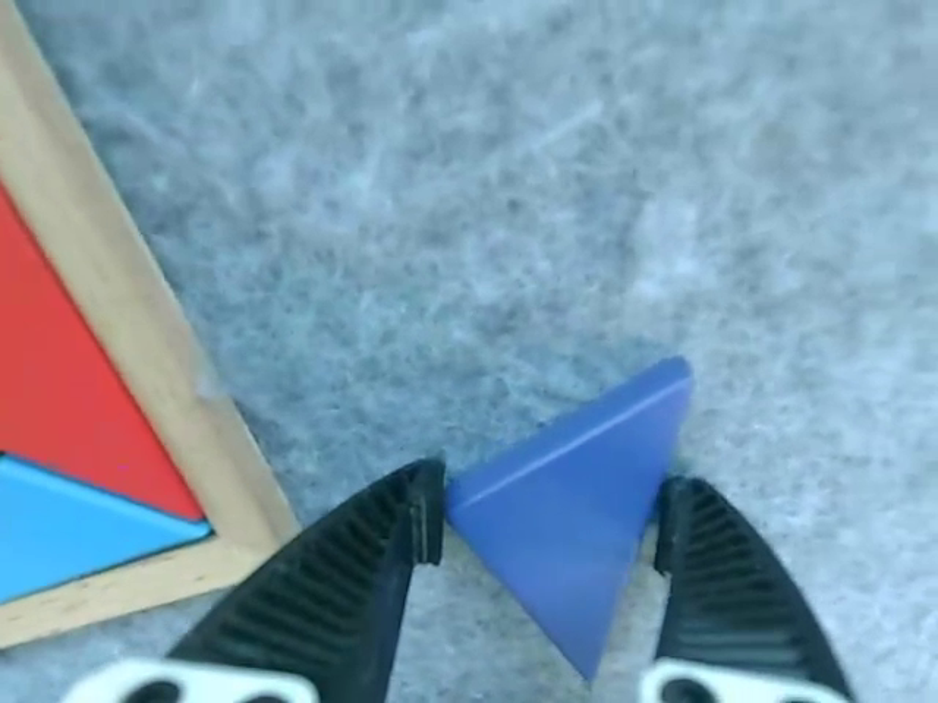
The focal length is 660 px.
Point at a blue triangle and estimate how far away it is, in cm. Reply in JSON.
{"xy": [551, 513], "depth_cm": 11.1}
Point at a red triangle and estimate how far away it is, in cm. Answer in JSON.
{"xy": [74, 418], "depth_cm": 10.7}
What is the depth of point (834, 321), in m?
0.107
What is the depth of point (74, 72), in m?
0.096
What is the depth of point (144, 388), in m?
0.106
